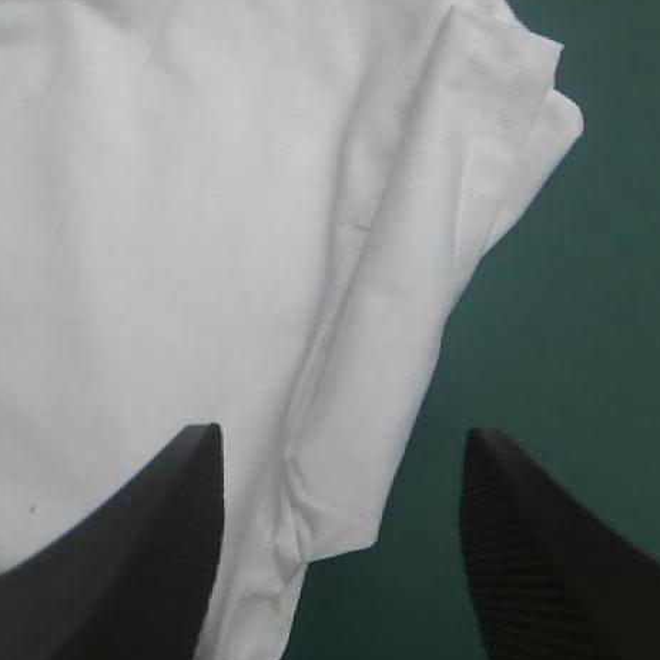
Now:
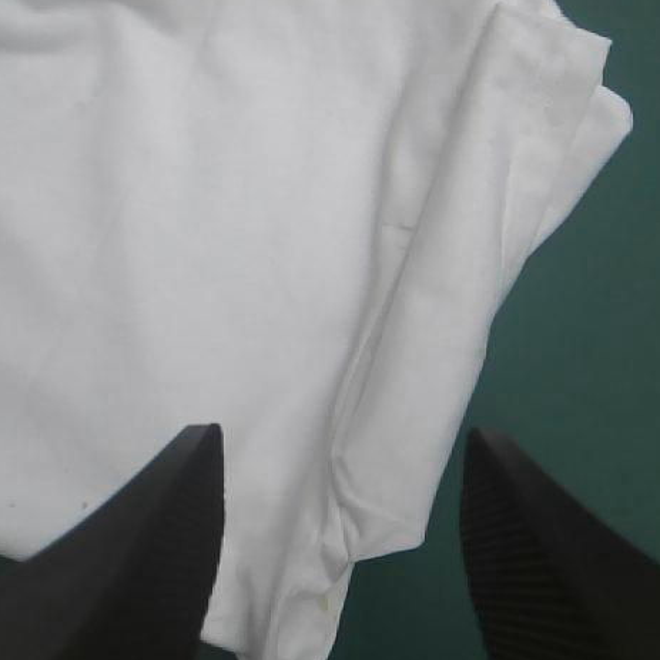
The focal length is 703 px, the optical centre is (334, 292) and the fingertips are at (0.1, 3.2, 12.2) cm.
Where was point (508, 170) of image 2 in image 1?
[462, 171]
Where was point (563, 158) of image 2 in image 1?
[516, 160]
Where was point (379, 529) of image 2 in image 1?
[332, 529]
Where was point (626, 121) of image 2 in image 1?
[578, 124]
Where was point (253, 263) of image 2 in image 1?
[207, 262]
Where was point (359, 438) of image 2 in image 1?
[313, 438]
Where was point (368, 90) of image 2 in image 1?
[325, 90]
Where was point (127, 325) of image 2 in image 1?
[77, 325]
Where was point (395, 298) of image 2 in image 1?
[350, 298]
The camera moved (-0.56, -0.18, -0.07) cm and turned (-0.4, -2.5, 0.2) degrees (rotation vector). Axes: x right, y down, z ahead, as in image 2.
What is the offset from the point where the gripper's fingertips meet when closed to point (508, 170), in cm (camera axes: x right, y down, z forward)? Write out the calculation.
Same point in image 1: (462, 171)
Lens distortion: small
With the camera's turn undone = (462, 171) rotated by (0.4, 2.5, -0.2) degrees = (494, 164)
Disparity in x = 494 − 508 = -14 px
Pixels from centre = 494 − 334 = 160 px
Depth = (focal length × move right − pixels from centre × move ahead) ÷ disparity = (703 × (-0.56) − 160 × (-0.07)) ÷ (-14) = (-393.68 − (-11.2)) ÷ (-14) = -382.48 ÷ (-14) = 27.3 cm
Right of the camera = (x − centre x) × depth ÷ focal length = (508 − 334) × 27.3 ÷ 703 = 6.8 cm
Down from the camera = (y − centre y) × depth ÷ focal length = (170 − 292) × 27.3 ÷ 703 = -4.7 cm
From the fingertips = (right, down, depth) − fingertips = (6.8, -4.7, 27.3) − (0.1, 3.2, 12.2) = (6.7, -7.9, 15.1) cm
If I closed now, would that point be between the fingertips? no
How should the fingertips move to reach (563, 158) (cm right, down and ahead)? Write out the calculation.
Same point in image 1: (516, 160)
Lens distortion: small
With the camera's turn undone = (516, 160) rotated by (0.4, 2.5, -0.2) degrees = (549, 153)
Disparity in x = 549 − 563 = -14 px
Pixels from centre = 549 − 334 = 215 px
Depth = (focal length × move right − pixels from centre × move ahead) ÷ disparity = (703 × (-0.56) − 215 × (-0.07)) ÷ (-14) = (-393.68 − (-15.05)) ÷ (-14) = -378.63 ÷ (-14) = 27.0 cm
Right of the camera = (x − centre x) × depth ÷ focal length = (563 − 334) × 27.0 ÷ 703 = 8.8 cm
Down from the camera = (y − centre y) × depth ÷ focal length = (158 − 292) × 27.0 ÷ 703 = -5.1 cm
From the fingertips = (right, down, depth) − fingertips = (8.8, -5.1, 27.0) − (0.1, 3.2, 12.2) = (8.7, -8.3, 14.8) cm
If I closed now, would that point be between the fingertips? no
